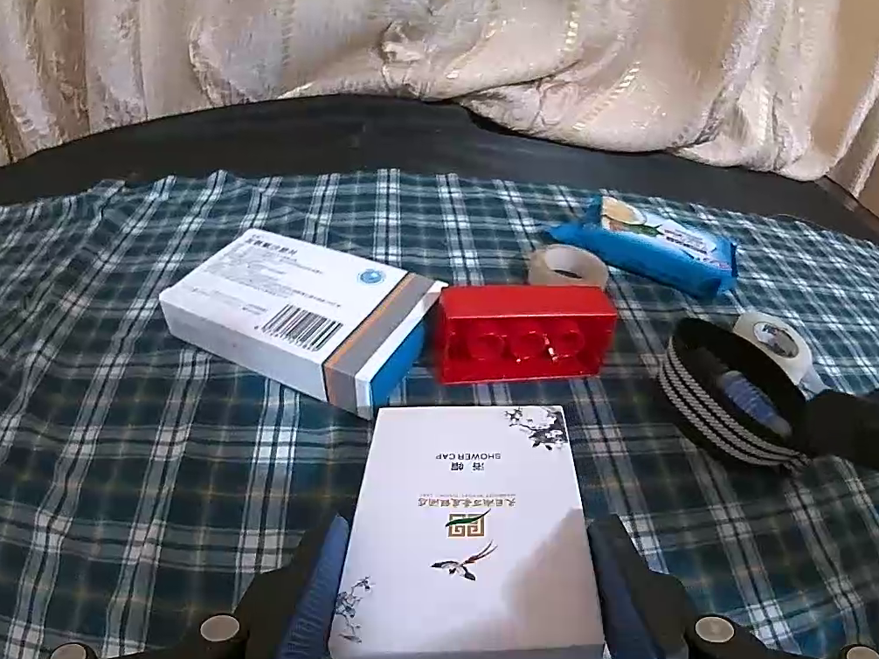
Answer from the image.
Horizontal position check: is the plaid cloth at <28, 471> right or left of the red block at <494, 333> in the image?
left
Quick check: is the red block at <494, 333> more than 0.025 metres wide? Return a boolean.
true
Direction in the image for moving the red block at <494, 333> to the plaid cloth at <28, 471>? Answer up or down.
down
